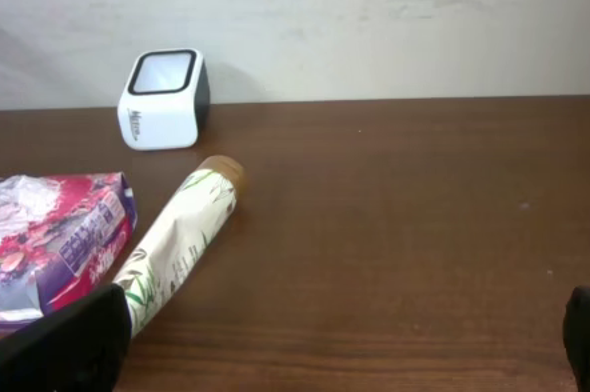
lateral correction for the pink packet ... left
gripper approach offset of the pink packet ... 0.156 m
